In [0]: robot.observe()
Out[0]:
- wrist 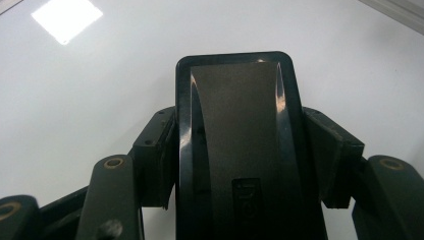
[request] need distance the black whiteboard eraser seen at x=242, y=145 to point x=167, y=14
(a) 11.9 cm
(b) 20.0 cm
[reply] a
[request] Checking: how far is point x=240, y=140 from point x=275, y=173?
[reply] 1.6 cm
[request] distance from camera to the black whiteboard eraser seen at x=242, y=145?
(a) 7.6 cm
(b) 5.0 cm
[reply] a
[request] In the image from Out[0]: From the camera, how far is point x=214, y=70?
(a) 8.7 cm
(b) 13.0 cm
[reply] a
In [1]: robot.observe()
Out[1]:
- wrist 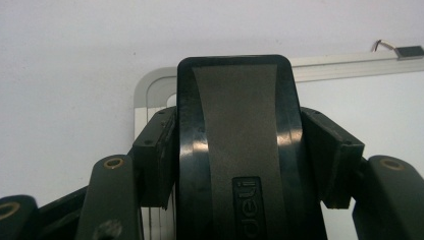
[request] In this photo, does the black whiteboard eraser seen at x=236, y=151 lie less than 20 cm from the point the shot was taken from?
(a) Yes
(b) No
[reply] a
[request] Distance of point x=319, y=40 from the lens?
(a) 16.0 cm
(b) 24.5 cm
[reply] a
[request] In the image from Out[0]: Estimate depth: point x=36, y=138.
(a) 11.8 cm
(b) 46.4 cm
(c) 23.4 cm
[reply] a
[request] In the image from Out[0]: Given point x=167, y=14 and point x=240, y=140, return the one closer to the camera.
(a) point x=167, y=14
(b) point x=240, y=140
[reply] b
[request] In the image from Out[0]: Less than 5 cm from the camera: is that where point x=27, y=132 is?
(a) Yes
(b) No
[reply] b
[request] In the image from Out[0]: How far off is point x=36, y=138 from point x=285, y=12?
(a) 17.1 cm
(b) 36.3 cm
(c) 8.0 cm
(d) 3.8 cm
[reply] a
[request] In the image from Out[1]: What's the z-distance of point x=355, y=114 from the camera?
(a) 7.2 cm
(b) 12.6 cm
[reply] b
